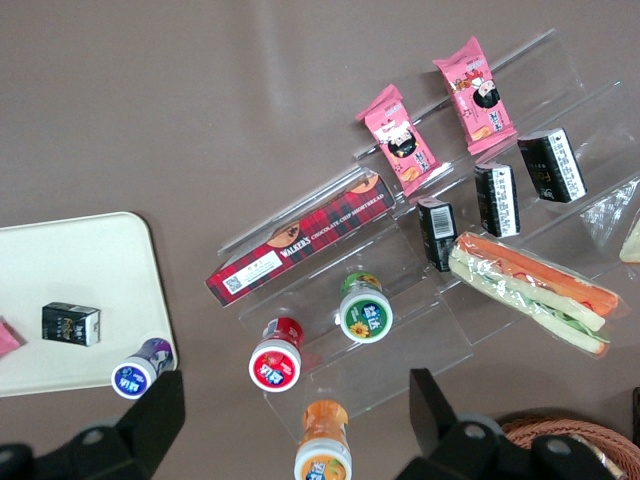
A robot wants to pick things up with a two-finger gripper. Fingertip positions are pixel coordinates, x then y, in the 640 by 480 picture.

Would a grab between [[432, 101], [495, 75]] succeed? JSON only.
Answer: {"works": true}

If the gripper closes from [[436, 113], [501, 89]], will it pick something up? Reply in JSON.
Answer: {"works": true}

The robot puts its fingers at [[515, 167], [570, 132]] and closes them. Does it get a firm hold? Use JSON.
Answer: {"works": true}

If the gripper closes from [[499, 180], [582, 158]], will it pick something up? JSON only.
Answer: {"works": false, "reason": "blocked"}

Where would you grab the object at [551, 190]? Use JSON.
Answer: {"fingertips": [[522, 194], [573, 132]]}

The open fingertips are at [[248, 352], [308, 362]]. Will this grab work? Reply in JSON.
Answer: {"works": true}

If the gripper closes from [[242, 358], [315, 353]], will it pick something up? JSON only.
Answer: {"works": true}

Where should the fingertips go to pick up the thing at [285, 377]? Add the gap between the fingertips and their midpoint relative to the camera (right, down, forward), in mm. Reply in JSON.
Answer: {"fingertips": [[246, 346], [309, 366]], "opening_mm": 75, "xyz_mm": [-52, 132, 437]}

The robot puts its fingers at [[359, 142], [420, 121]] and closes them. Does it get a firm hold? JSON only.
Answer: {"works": true}

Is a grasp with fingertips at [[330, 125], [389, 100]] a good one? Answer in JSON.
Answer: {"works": false, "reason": "finger_hits_object"}

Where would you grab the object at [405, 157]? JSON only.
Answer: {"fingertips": [[360, 140], [425, 132]]}

